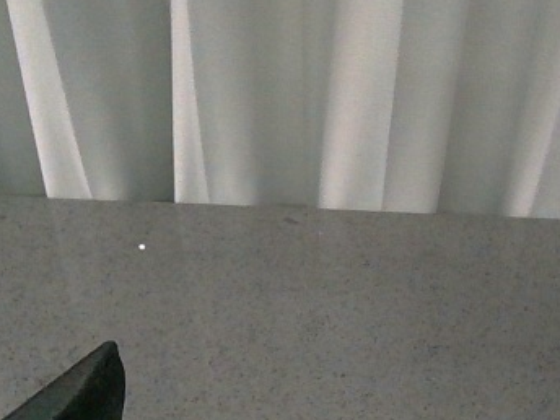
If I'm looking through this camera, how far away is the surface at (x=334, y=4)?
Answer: 0.572 m
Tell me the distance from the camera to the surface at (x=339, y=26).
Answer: 0.575 m
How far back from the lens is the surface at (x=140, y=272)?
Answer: 0.575 m
